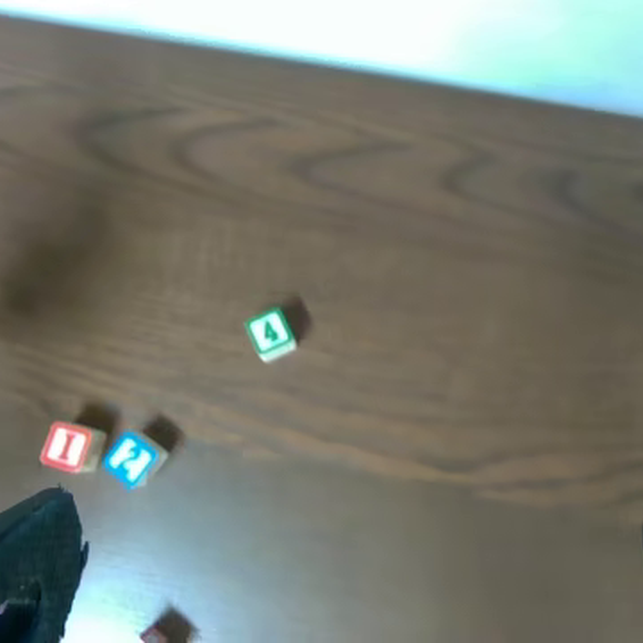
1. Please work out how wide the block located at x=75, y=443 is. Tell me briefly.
Just about 39 mm.
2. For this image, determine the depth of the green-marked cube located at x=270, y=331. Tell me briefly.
Roughly 443 mm.
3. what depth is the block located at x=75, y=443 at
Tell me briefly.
Depth: 422 mm.
